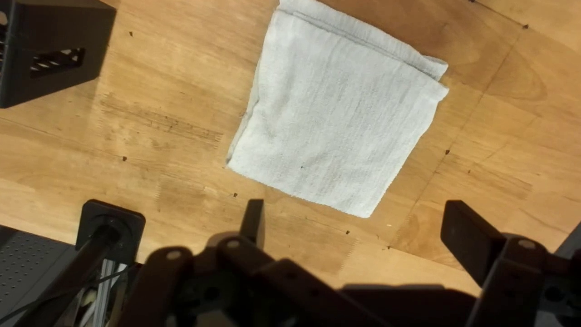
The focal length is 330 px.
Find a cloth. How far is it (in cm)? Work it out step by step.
Location: (347, 92)
Edges: (295, 196), (372, 26)
Size in the image = √((372 − 295)² + (196 − 26)²) = 187 px
True size ≈ 21.0 cm
Distance = focal length × true size / size in the image = 330 × 21.0 / 187 = 37.1 cm
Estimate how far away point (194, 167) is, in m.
0.41
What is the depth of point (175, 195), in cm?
42.6
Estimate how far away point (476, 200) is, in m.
0.44
